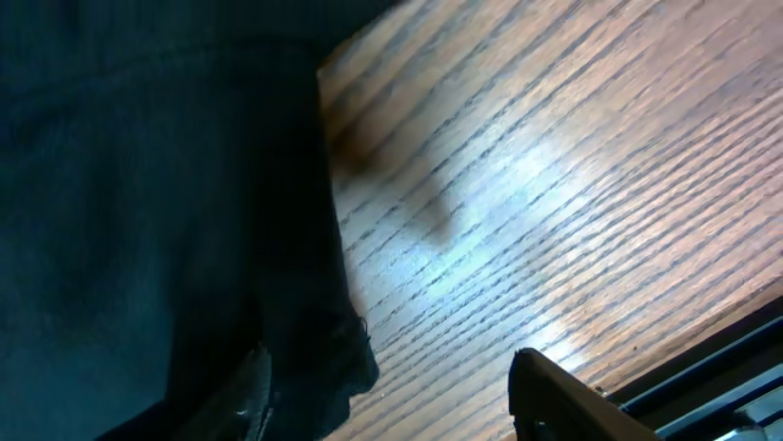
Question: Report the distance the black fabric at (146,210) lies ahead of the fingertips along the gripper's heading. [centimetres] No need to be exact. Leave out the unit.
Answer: 2

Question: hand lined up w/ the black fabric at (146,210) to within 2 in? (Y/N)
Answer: N

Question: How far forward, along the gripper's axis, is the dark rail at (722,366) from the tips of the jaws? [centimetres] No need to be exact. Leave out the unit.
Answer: 4

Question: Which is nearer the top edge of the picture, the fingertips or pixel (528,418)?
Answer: the fingertips

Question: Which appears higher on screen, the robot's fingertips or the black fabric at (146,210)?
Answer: the black fabric at (146,210)

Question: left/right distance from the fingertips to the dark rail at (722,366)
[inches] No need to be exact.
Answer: right 5

